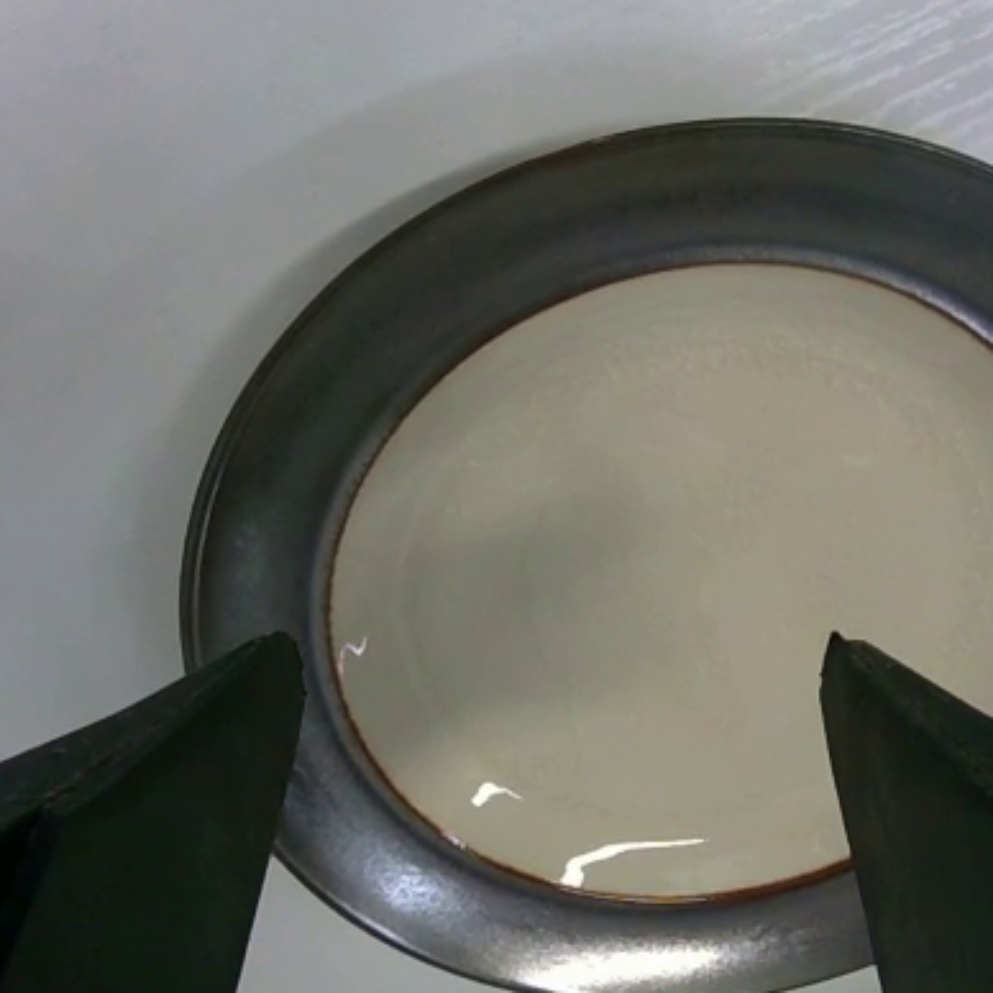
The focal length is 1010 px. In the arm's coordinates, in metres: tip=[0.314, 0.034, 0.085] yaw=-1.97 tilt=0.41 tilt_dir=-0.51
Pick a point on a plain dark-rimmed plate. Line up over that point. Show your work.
Plain dark-rimmed plate: at (897, 213)
Spot straight below the gripper: (553, 475)
Error right in the image: about 0.061 m
Error up in the image: about 0.055 m
Image right, in the arm's axes = (cos(yaw), sin(yaw)) = (cos(-1.97), sin(-1.97)) = (-0.389, -0.921)
Image up, in the arm's axes = (-sin(yaw), cos(yaw)) = (0.921, -0.389)
Move = error right * image right + error up * image up = 0.061 * (-0.389, -0.921) + 0.055 * (0.921, -0.389) = (0.027, -0.078) m
Goal = tip + move = (0.314, 0.034) + (0.027, -0.078) = (0.341, -0.044) m
Distance to move = sqrt(0.027^2 + (-0.078)^2) = 0.083 m
Lined up before moving (within 0.02 m)? 0.083 >= 0.02, so no
